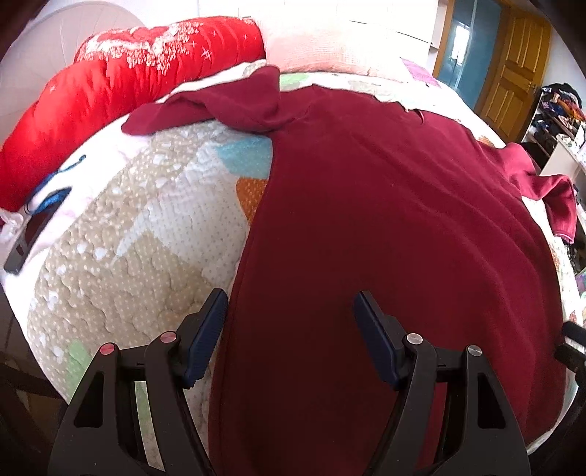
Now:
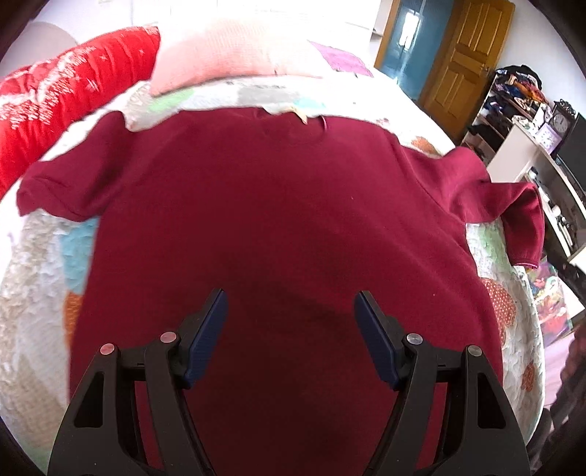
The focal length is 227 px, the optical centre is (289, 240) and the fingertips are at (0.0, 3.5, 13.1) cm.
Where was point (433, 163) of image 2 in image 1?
[496, 150]
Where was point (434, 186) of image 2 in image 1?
[498, 164]
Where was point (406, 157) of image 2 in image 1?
[479, 146]
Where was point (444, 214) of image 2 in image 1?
[507, 182]
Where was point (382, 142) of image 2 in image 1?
[462, 134]
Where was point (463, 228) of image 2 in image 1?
[520, 195]
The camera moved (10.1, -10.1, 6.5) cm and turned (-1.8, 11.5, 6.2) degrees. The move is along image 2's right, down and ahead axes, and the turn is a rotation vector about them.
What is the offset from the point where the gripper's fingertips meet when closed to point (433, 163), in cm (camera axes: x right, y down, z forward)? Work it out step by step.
Match in image 1: (496, 150)
Lens distortion: too large to triangulate
Depth ≈ 24.6 cm
Right of the camera ≈ 19.2 cm
Down from the camera ≈ -10.2 cm
Offset = (right, down, depth) − fingertips = (19.2, -10.2, 24.6) − (0.0, 3.5, 13.1) = (19.2, -13.7, 11.5) cm
Is that point where the fingertips would close? no
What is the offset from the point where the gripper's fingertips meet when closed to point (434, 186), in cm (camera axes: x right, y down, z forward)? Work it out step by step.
Match in image 1: (498, 164)
Lens distortion: too large to triangulate
Depth ≈ 23.0 cm
Right of the camera ≈ 17.7 cm
Down from the camera ≈ -6.5 cm
Offset = (right, down, depth) − fingertips = (17.7, -6.5, 23.0) − (0.0, 3.5, 13.1) = (17.7, -10.0, 9.9) cm
Is that point where the fingertips would close? no
